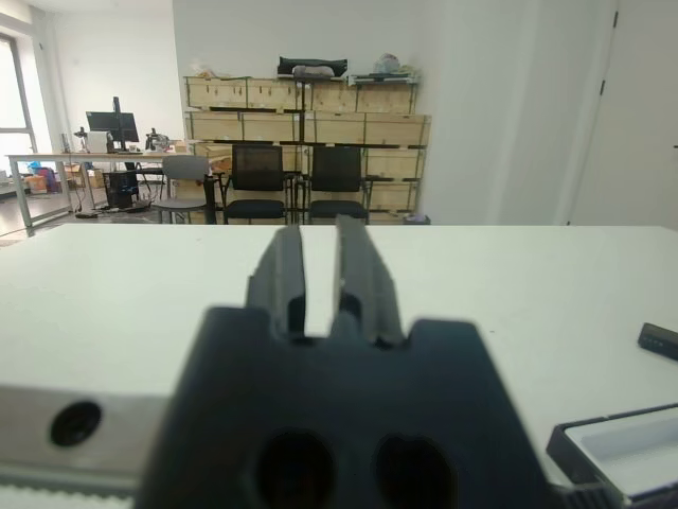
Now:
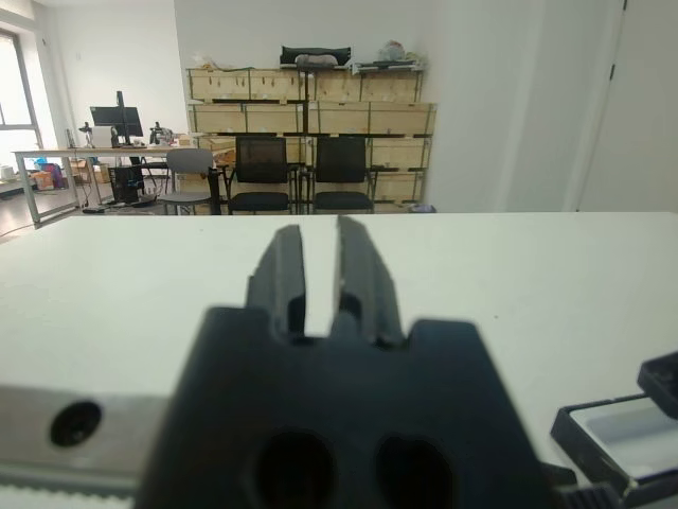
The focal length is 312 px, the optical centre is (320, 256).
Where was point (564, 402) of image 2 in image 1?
[559, 419]
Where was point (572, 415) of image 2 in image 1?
[567, 432]
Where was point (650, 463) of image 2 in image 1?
[645, 481]
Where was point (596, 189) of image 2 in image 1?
[587, 201]
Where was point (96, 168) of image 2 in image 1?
[91, 172]
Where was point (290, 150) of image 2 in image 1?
[286, 158]
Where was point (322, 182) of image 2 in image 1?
[318, 191]
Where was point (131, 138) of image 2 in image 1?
[127, 144]
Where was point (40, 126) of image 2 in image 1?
[35, 130]
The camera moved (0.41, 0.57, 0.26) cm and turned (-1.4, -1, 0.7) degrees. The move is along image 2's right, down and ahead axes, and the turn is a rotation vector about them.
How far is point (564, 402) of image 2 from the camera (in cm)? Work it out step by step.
In image 1: (559, 419)
Lens distortion: small
Without the rotation = (559, 419) rotated by (1.4, 1, -0.7) degrees = (567, 409)
Parallax in y = 409 − 402 = 7 px, too small to triangulate
Estimated depth ≈ 20.9 cm
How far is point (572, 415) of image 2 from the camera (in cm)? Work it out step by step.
In image 1: (567, 432)
Lens distortion: small
Without the rotation = (567, 432) rotated by (1.4, 1, -0.7) degrees = (575, 421)
Parallax in y = 421 − 415 = 6 px, too small to triangulate
Estimated depth ≈ 17.2 cm
